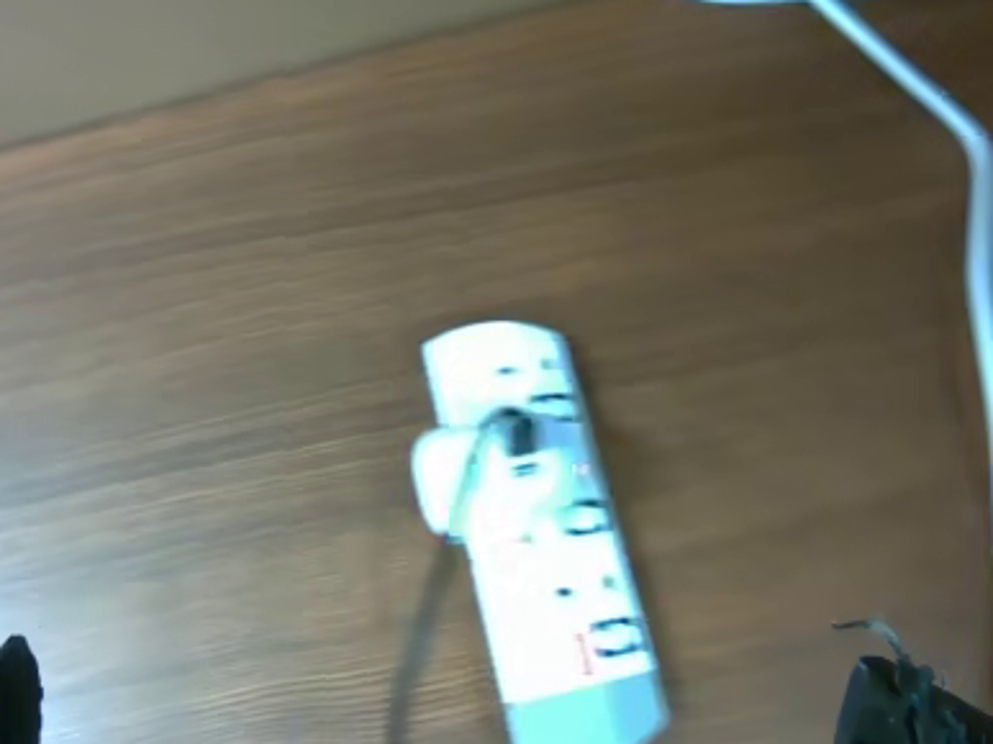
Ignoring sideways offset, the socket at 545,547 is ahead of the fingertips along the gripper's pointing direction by 0.24m.
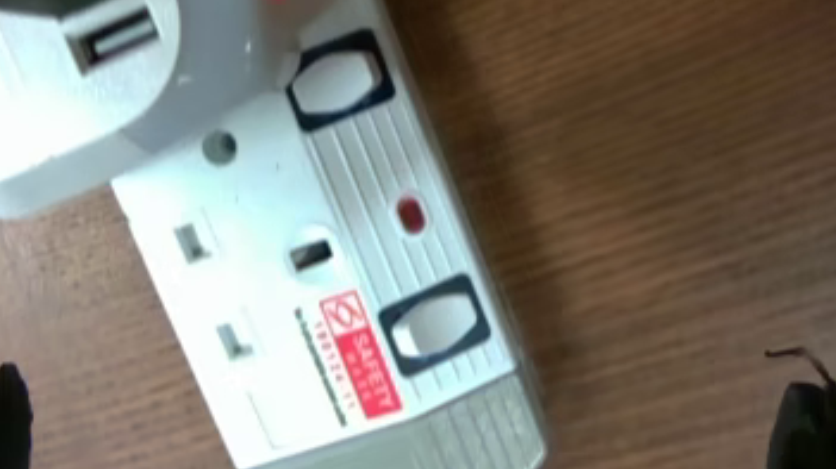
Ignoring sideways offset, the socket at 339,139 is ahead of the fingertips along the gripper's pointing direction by 0.07m.
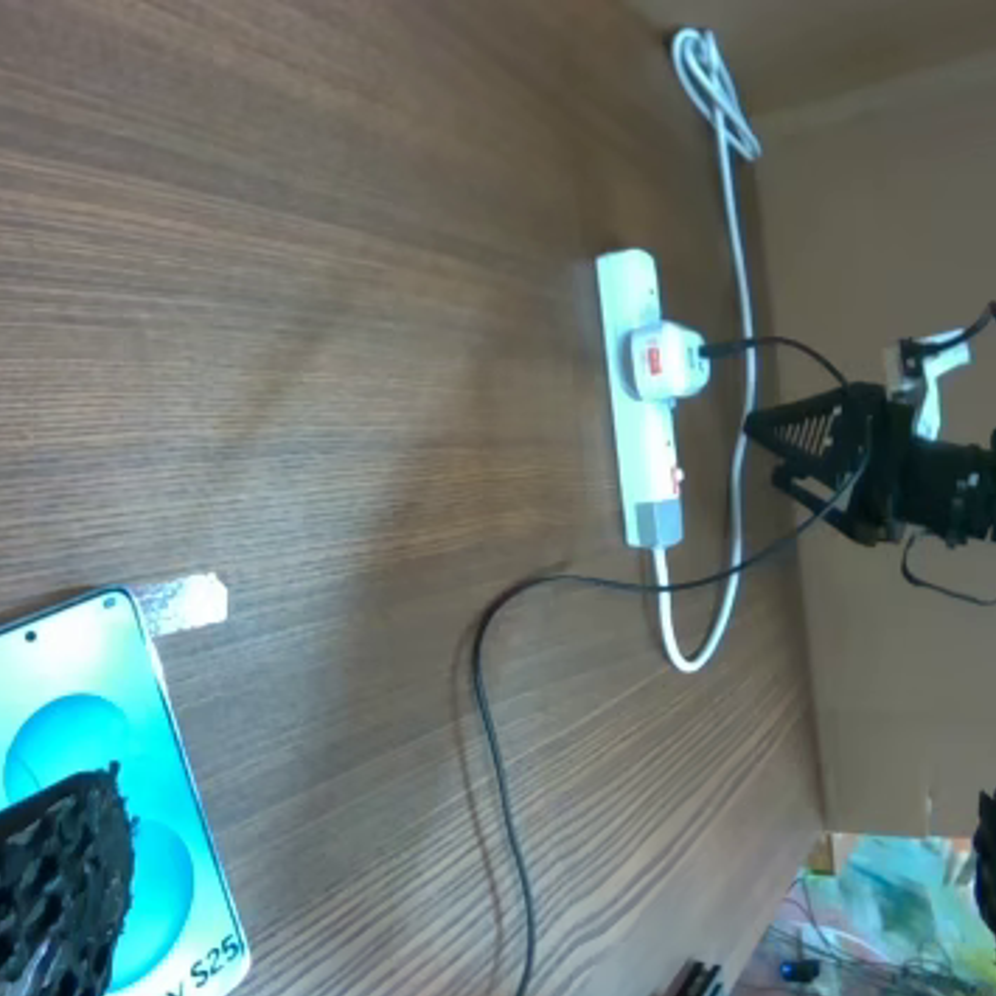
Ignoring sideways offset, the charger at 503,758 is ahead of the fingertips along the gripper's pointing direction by 0.30m.
